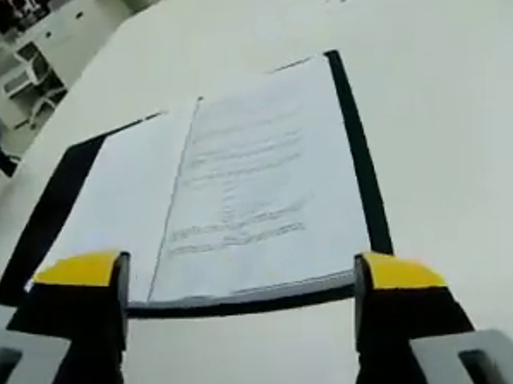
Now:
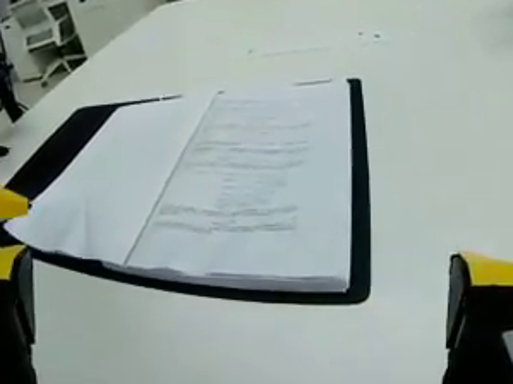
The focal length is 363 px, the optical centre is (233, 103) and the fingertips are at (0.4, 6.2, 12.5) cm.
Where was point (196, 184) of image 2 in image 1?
[198, 201]
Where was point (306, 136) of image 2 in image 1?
[296, 124]
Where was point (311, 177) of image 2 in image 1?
[311, 166]
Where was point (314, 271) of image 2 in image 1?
[337, 265]
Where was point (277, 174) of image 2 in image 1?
[276, 171]
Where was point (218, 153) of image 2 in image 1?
[213, 163]
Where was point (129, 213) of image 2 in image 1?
[142, 246]
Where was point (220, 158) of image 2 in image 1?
[216, 168]
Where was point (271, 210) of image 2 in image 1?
[280, 211]
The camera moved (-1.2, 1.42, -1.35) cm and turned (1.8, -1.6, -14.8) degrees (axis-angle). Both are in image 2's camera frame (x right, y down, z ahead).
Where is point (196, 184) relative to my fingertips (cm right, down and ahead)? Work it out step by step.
In image 1: (198, 201)
Lens distortion: small
With the camera's turn undone = (198, 201) rotated by (-1.8, 1.6, 14.8) degrees = (182, 202)
Parallax in y = 202 - 184 = 18 px
Pixels from centre = 202 - 103 = 99 px
Depth = (focal length * move down - pixels from centre * move ahead) / parallax = (363 * 1.42 - 99 * (-1.35)) / 18 = (515.46 - (-133.65)) / 18 = 649.11 / 18 = 36.1 cm
Right of the camera ~ -3.8 cm
Down from the camera ~ 8.2 cm
Offset = (right, down, depth) - fingertips = (-3.8, 8.2, 36.1) - (0.4, 6.2, 12.5) = (-4.2, 2.0, 23.6) cm
Would closing now pinch that exact spot? no
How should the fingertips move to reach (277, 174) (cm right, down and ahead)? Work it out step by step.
In image 1: (276, 171)
Lens distortion: small
With the camera's turn undone = (276, 171) rotated by (-1.8, 1.6, 14.8) degrees = (266, 193)
Parallax in y = 193 - 174 = 19 px
Pixels from centre = 193 - 103 = 90 px
Depth = (focal length * move down - pixels from centre * move ahead) / parallax = (363 * 1.42 - 90 * (-1.35)) / 19 = (515.46 - (-121.5)) / 19 = 636.96 / 19 = 33.5 cm
Right of the camera = (x - centre x) * depth / focal length = (277 - 233) * 33.5 / 363 = 4.1 cm
Down from the camera = (y - centre y) * depth / focal length = (174 - 103) * 33.5 / 363 = 6.6 cm
Offset = (right, down, depth) - fingertips = (4.1, 6.6, 33.5) - (0.4, 6.2, 12.5) = (3.7, 0.4, 21.0) cm
Would closing now pinch that exact spot? no
